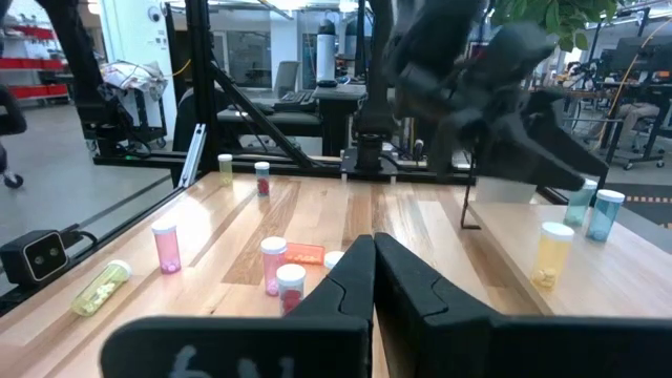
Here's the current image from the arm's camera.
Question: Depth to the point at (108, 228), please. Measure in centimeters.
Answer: About 55.4 cm.

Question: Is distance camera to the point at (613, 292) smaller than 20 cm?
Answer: No.

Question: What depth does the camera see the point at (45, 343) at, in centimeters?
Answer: About 31.5 cm.

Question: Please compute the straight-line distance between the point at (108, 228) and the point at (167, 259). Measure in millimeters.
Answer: About 216 mm.

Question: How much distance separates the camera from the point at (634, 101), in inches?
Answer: About 143.6 in.

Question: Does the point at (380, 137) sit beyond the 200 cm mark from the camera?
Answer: No.

